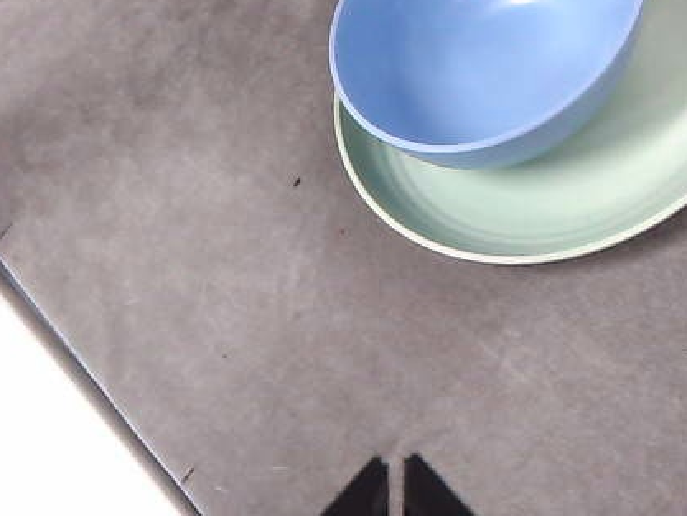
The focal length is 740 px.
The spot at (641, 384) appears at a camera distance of 0.283 m.
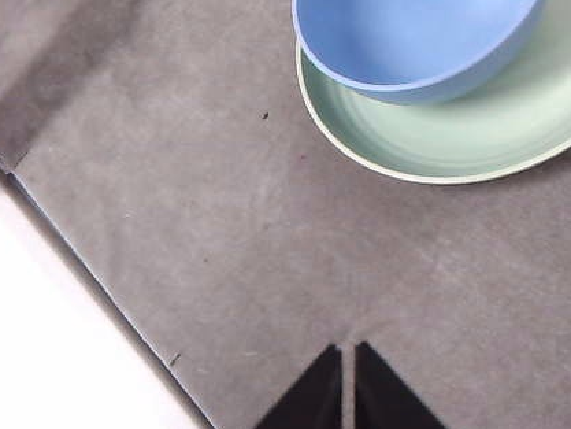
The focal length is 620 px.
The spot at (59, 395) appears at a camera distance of 0.396 m.
